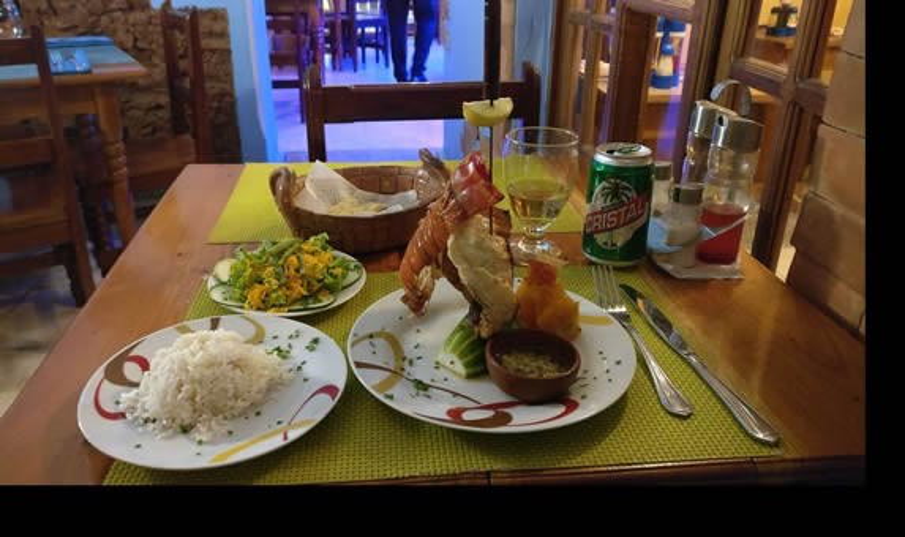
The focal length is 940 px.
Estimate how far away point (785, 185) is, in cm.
90.5
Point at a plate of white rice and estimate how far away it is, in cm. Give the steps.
Pixel: (210, 390)
Edge pixels: (81, 419), (343, 365)
Size in the image = √((343 − 81)² + (419 − 365)²) = 268 px
Actual size ≈ 18.3 cm
Distance = focal length × actual size / size in the image = 940 × 18.3 / 268 = 64.2 cm
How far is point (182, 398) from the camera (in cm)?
62.8
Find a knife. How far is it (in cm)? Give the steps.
Pixel: (702, 370)
Edge pixels: (623, 285), (774, 444)
Size in the image = √((774 − 623)² + (444 − 285)²) = 219 px
Actual size ≈ 15.3 cm
Distance = focal length × actual size / size in the image = 940 × 15.3 / 219 = 65.7 cm
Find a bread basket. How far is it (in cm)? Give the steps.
Pixel: (364, 225)
Edge pixels: (283, 217), (441, 191)
Size in the image = √((441 − 283)² + (217 − 191)²) = 160 px
Actual size ≈ 15.5 cm
Distance = focal length × actual size / size in the image = 940 × 15.5 / 160 = 91.1 cm
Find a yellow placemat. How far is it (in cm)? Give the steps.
Pixel: (469, 452)
Edge pixels: (109, 471), (777, 452)
Size in the image = √((777 − 109)² + (471 − 452)²) = 668 px
Actual size ≈ 44.5 cm
Distance = focal length × actual size / size in the image = 940 × 44.5 / 668 = 62.6 cm
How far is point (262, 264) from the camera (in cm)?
81.7
